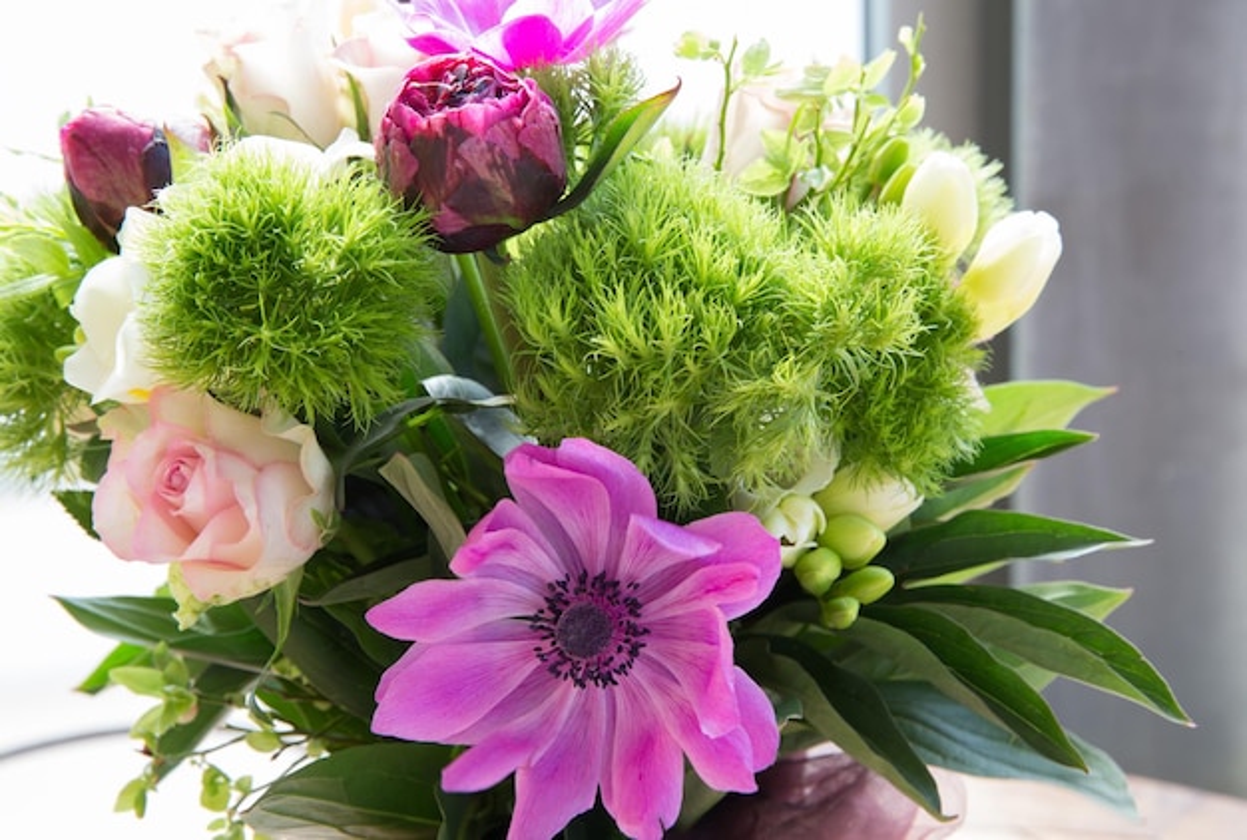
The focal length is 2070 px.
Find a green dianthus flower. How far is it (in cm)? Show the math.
Location: (289, 285)
Endpoints: (146, 233), (425, 333)
Size in the image = sqrt((425 - 146)**2 + (333 - 233)**2) = 296 px
Real size ~ 6.1 cm
Distance from the camera = focal length * real size / size in the image = 2070 * 6.1 / 296 = 42.7 cm
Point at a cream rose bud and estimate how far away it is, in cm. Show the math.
Location: (212, 492)
Endpoints: (108, 460), (323, 526)
Size in the image = sqrt((323 - 108)**2 + (526 - 460)**2) = 225 px
Real size ~ 4.8 cm
Distance from the camera = focal length * real size / size in the image = 2070 * 4.8 / 225 = 44.2 cm
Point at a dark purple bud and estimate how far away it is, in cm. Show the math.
Location: (473, 150)
Endpoints: (409, 72), (532, 223)
Size in the image = sqrt((532 - 409)**2 + (223 - 72)**2) = 195 px
Real size ~ 4.2 cm
Distance from the camera = focal length * real size / size in the image = 2070 * 4.2 / 195 = 44.6 cm
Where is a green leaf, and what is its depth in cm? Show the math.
Location: (1050, 641)
Endpoints: (899, 594), (1190, 721)
Size in the image = sqrt((1190 - 899)**2 + (721 - 594)**2) = 318 px
Real size ~ 7.7 cm
Distance from the camera = focal length * real size / size in the image = 2070 * 7.7 / 318 = 50.1 cm
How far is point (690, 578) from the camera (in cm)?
44.5
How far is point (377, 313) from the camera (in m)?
0.43
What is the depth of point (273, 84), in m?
0.50
